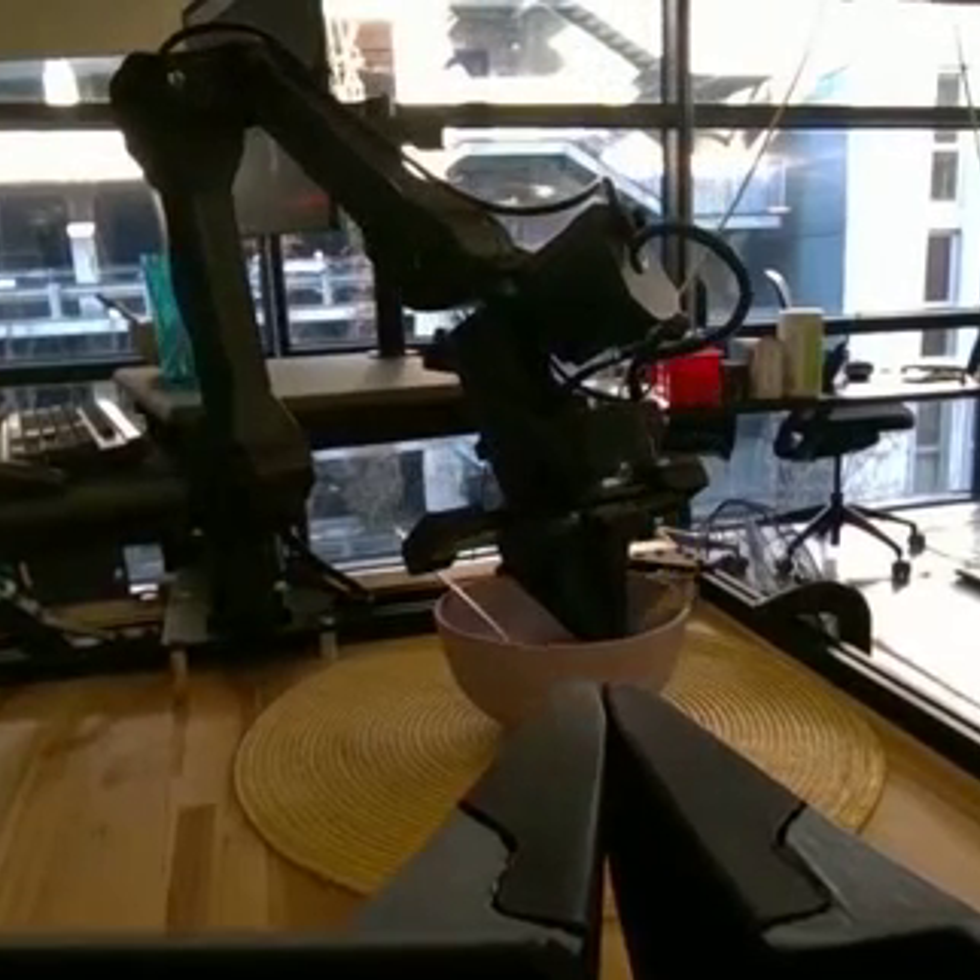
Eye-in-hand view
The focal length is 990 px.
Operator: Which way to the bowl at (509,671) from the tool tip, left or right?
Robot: left
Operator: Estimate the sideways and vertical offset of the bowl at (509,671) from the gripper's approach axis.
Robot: left: 0.015 meters; down: 0.187 meters
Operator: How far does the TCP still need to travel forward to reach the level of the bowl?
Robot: about 0.372 meters
